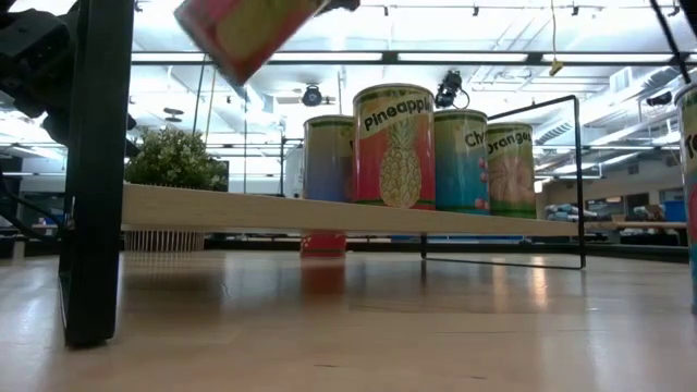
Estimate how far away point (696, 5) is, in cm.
36.1
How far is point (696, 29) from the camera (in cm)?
37.0
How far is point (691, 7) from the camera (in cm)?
36.5
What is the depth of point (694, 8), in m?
0.363
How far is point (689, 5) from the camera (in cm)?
36.5
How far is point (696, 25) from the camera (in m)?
0.368
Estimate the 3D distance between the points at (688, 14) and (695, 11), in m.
0.006
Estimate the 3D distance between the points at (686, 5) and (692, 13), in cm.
1.0
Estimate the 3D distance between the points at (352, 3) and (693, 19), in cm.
35.4
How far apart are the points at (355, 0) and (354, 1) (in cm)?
0.2
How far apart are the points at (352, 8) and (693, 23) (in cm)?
35.5
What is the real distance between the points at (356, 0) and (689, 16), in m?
0.348
